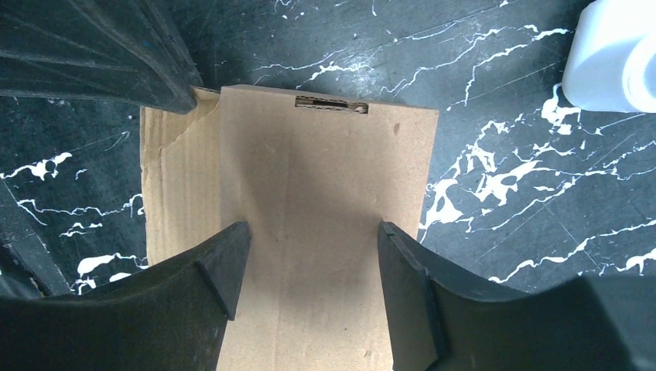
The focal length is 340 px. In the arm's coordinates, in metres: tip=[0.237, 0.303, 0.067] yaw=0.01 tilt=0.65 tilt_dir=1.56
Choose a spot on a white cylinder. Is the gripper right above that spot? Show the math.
White cylinder: at (609, 79)
Going straight down, the gripper lands at: (311, 227)
Error right in the picture ~ 0.133 m
Error up in the picture ~ 0.065 m
Picture right, in the arm's axes = (cos(yaw), sin(yaw)) = (cos(0.01), sin(0.01)) = (1.000, 0.010)
Picture up, in the arm's axes = (-sin(yaw), cos(yaw)) = (-0.010, 1.000)
Move = error right * picture right + error up * picture up = 0.133 * (1.000, 0.010) + 0.065 * (-0.010, 1.000) = (0.132, 0.066) m
Target = tip + move = (0.237, 0.303) + (0.132, 0.066) = (0.369, 0.369) m
Length of the move = sqrt(0.132**2 + 0.066**2) = 0.148 m
Lined up (within 0.02 m)? 0.148 >= 0.02, so no
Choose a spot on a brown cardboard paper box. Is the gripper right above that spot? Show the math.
Brown cardboard paper box: at (304, 165)
Going straight down, the gripper lands at: (311, 227)
Error right in the picture ~ -0.002 m
Error up in the picture ~ 0.028 m
Picture right, in the arm's axes = (cos(yaw), sin(yaw)) = (cos(0.01), sin(0.01)) = (1.000, 0.010)
Picture up, in the arm's axes = (-sin(yaw), cos(yaw)) = (-0.010, 1.000)
Move = error right * picture right + error up * picture up = -0.002 * (1.000, 0.010) + 0.028 * (-0.010, 1.000) = (-0.002, 0.028) m
Target = tip + move = (0.237, 0.303) + (-0.002, 0.028) = (0.235, 0.331) m
Length of the move = sqrt((-0.002)**2 + 0.028**2) = 0.028 m
Lined up (within 0.02 m)? 0.028 >= 0.02, so no
